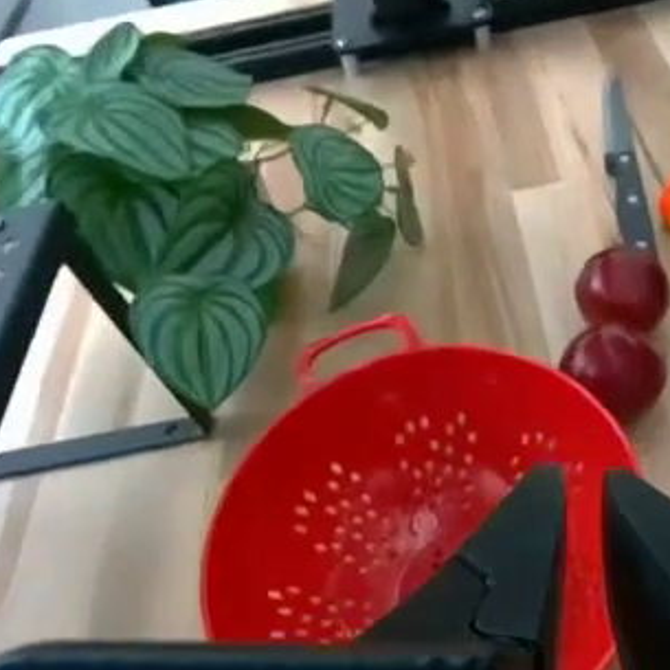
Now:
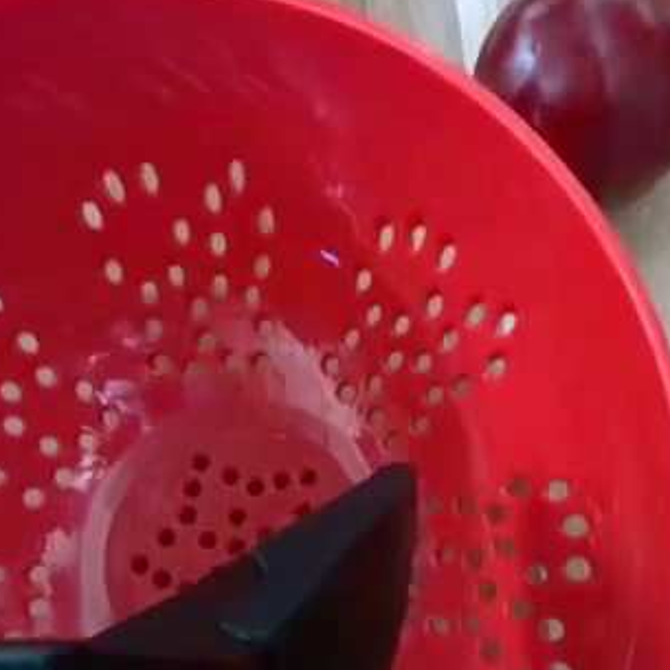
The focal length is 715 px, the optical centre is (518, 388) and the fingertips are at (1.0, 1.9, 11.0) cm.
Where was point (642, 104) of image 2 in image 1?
[631, 377]
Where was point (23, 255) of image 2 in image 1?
[371, 457]
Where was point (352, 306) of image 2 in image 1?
[510, 469]
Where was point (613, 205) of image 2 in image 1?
[629, 421]
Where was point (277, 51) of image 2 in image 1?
[482, 370]
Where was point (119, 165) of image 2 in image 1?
[413, 418]
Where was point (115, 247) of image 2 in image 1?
[407, 451]
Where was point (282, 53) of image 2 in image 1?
[484, 371]
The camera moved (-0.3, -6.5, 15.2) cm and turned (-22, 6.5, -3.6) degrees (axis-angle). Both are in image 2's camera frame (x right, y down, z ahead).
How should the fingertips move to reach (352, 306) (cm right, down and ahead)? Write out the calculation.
In image 1: (510, 469)
Lens distortion: small
With the camera's turn undone = (510, 469) rotated by (22, -6.5, 3.6) degrees = (430, 185)
Disparity in y = 185 - 306 = -121 px
Pixels from centre = 185 - 388 = -203 px
Depth = (focal length × move down - pixels from centre × move ahead) / disparity = (715 × (-6.5) - (-203) × 15.2) / (-121) = (-4647.5 - (-3085.6)) / (-121) = -1561.9 / (-121) = 12.9 cm
Right of the camera = (x - centre x) × depth / focal length = (352 - 518) × 12.9 / 715 = -3.0 cm
Down from the camera = (y - centre y) × depth / focal length = (306 - 388) × 12.9 / 715 = -1.5 cm
Offset = (right, down, depth) - fingertips = (-3.0, -1.5, 12.9) - (1.0, 1.9, 11.0) = (-4.0, -3.4, 1.9) cm
Is that point where the fingertips would close? no
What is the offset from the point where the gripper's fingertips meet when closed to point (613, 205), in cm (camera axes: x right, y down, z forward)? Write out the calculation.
In image 1: (629, 421)
Lens distortion: small
With the camera's turn undone = (629, 421) rotated by (22, -6.5, 3.6) degrees = (557, 143)
Disparity in y = 143 - 205 = -62 px
Pixels from centre = 143 - 388 = -245 px
Depth = (focal length × move down - pixels from centre × move ahead) / disparity = (715 × (-6.5) - (-245) × 15.2) / (-62) = (-4647.5 - (-3724)) / (-62) = -923.5 / (-62) = 14.9 cm
Right of the camera = (x - centre x) × depth / focal length = (613 - 518) × 14.9 / 715 = 2.0 cm
Down from the camera = (y - centre y) × depth / focal length = (205 - 388) × 14.9 / 715 = -3.8 cm
Offset = (right, down, depth) - fingertips = (2.0, -3.8, 14.9) - (1.0, 1.9, 11.0) = (1.0, -5.7, 3.9) cm
Is that point where the fingertips would close? no
